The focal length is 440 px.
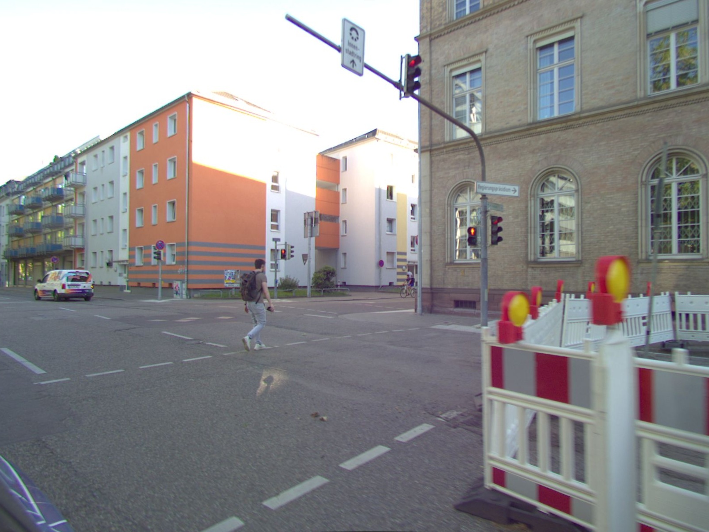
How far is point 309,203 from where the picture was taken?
34.3m

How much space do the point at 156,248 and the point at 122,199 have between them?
7.08 meters

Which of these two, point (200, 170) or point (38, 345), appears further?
point (200, 170)

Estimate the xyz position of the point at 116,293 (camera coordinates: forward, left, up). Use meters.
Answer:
(36.03, 18.92, -2.11)

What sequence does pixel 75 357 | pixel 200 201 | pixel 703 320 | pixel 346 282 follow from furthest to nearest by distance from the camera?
pixel 346 282
pixel 200 201
pixel 703 320
pixel 75 357

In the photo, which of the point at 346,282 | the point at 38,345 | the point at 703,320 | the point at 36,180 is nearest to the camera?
the point at 703,320

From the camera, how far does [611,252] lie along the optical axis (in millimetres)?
12020

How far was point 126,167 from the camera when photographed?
116 feet

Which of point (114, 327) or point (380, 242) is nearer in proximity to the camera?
point (114, 327)

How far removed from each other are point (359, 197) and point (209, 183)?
1299cm

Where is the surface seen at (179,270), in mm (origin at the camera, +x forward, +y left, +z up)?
(28333, 10979, -285)

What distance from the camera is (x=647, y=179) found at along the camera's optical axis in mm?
11464

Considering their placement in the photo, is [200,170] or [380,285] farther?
[380,285]

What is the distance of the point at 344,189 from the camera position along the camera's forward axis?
127 feet

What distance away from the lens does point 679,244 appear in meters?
11.1

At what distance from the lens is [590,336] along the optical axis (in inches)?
429

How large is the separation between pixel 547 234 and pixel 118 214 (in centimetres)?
3310

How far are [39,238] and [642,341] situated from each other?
2419 inches

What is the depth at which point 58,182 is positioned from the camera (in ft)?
158

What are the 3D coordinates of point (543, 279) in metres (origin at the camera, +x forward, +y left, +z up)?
(13.27, -5.79, -0.41)

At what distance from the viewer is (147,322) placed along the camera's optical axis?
45.3 ft

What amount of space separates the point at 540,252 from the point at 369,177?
23967 mm

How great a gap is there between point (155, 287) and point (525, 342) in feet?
89.5
